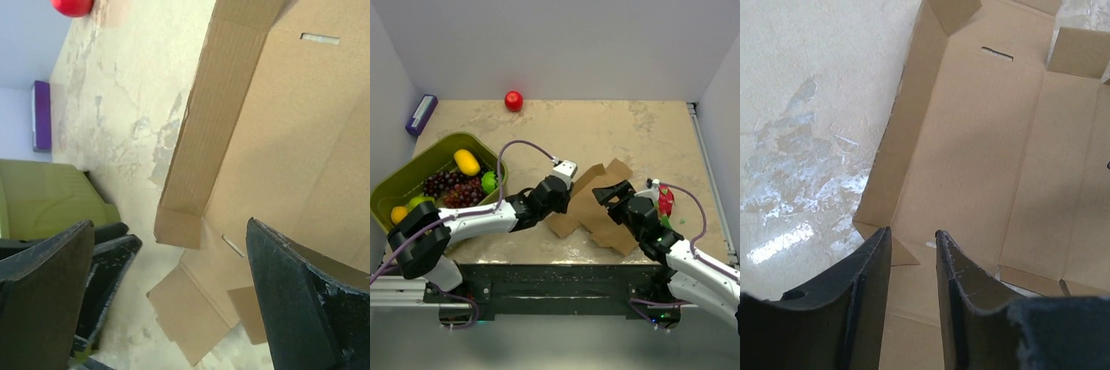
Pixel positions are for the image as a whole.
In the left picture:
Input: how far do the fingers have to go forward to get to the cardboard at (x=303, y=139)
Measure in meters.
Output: approx. 0.084 meters
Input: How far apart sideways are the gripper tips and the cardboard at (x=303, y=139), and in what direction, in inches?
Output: right: 3.8 inches
